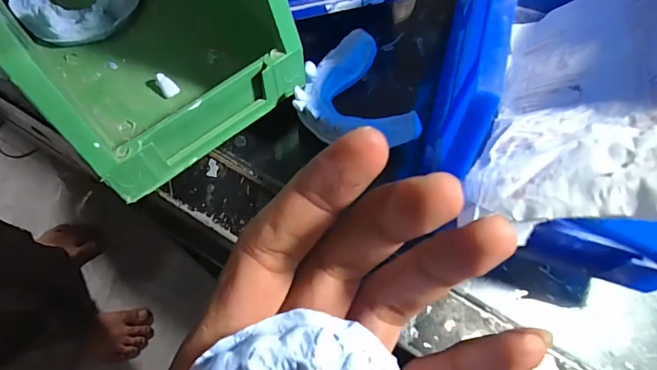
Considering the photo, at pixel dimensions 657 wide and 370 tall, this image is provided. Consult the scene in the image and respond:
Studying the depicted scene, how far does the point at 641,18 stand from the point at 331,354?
0.198 meters

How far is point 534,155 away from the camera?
152 mm

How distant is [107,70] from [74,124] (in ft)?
0.294

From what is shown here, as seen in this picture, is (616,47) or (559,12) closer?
(616,47)

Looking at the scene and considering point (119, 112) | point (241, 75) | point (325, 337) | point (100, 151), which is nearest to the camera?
point (325, 337)

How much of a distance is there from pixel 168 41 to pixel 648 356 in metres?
0.280

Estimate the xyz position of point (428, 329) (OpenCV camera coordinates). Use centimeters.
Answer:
(4.4, 6.3, 18.2)

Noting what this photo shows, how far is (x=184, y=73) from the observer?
0.221 meters

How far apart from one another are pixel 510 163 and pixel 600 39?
0.096 m

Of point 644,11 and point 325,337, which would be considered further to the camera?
point 644,11

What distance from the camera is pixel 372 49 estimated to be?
217mm

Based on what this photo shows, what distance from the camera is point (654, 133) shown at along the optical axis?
13.1cm

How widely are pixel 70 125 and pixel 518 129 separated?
6.78 inches

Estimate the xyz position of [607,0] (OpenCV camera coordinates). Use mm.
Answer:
(137, -91, 204)

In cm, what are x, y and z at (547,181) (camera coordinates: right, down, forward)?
(7.2, -0.1, 13.6)

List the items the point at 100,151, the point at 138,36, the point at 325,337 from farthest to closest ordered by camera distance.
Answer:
the point at 138,36, the point at 100,151, the point at 325,337

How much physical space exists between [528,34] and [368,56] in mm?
96

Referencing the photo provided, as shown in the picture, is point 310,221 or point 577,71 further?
point 577,71

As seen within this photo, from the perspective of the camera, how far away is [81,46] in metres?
0.222

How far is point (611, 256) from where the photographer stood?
155mm

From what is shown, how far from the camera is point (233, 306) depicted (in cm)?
11.7

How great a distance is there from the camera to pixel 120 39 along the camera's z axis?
228mm

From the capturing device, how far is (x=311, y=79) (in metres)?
0.207
